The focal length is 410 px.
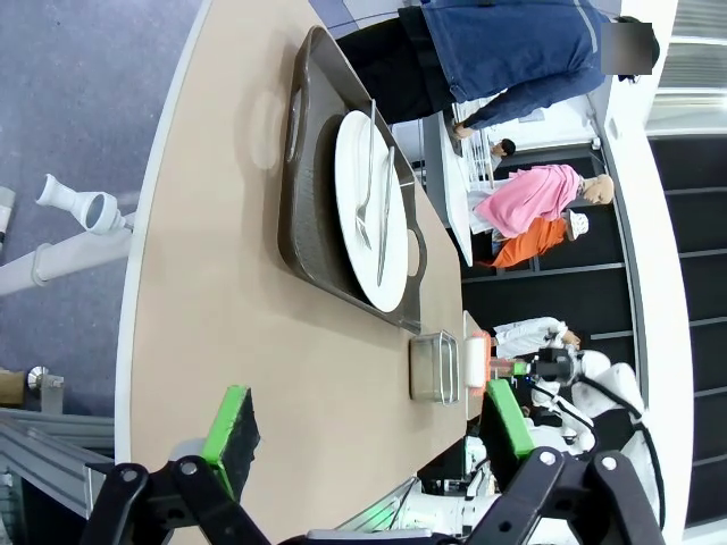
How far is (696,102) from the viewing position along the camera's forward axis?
308.8 centimetres

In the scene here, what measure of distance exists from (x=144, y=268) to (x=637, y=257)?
442.9 cm

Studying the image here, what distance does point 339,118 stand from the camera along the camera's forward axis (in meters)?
0.47

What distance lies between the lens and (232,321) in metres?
0.27

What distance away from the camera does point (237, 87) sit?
0.29 metres

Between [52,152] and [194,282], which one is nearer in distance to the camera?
[194,282]

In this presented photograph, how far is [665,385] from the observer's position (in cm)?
327.7

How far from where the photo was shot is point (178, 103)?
234 mm

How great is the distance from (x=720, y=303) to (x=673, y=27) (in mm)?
2760

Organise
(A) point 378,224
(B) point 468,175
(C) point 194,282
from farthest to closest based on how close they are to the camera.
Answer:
(B) point 468,175 → (A) point 378,224 → (C) point 194,282

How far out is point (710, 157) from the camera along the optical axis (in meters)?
3.24

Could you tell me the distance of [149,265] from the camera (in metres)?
0.21

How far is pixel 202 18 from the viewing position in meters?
0.26

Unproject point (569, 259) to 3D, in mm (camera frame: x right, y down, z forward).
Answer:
(2174, -203, 3974)

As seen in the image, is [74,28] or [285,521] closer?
[285,521]

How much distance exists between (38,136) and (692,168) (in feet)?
16.92

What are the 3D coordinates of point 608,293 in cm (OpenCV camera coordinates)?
(255.8, 15.4, 378.7)

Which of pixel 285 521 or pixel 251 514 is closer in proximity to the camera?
pixel 251 514

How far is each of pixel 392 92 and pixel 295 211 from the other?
1.02 meters

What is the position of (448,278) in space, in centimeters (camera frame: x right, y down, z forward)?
(22.9, 0.0, 109.3)

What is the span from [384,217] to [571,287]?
4036mm

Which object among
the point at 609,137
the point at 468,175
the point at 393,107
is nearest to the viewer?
the point at 393,107

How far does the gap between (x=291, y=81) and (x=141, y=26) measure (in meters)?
1.26
